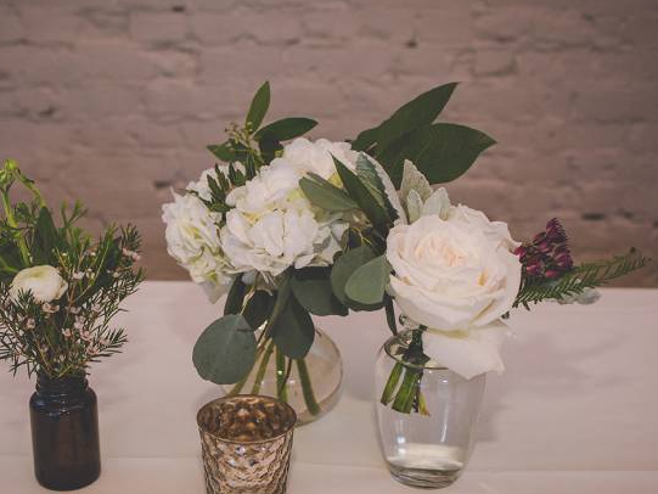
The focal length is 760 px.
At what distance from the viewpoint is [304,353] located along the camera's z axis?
716 mm

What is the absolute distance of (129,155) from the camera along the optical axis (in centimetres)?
216

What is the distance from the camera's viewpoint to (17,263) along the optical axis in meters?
0.71

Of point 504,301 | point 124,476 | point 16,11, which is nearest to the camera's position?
point 504,301

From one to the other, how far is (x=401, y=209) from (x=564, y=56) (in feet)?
5.44

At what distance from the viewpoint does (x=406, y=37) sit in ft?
6.90

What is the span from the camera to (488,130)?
7.15ft

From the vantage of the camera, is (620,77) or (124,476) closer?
(124,476)

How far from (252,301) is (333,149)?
17cm

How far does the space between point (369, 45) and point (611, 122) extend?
0.71 metres

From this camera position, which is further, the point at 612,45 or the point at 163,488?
the point at 612,45

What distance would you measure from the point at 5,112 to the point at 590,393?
1.80m

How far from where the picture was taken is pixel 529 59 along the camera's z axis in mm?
2137

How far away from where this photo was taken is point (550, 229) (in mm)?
690

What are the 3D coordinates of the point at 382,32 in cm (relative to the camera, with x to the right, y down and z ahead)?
(14, -58, 210)

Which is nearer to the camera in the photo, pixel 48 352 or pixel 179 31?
pixel 48 352

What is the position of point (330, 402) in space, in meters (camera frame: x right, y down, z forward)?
(0.00, 0.18, 0.88)

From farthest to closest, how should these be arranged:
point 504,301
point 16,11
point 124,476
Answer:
point 16,11
point 124,476
point 504,301

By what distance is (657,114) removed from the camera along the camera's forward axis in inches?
86.4

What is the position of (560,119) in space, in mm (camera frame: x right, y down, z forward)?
(643, -355, 2186)

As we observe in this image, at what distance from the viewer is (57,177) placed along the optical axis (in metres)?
2.17

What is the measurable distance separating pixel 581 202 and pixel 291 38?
0.95 m

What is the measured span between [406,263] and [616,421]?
0.42m
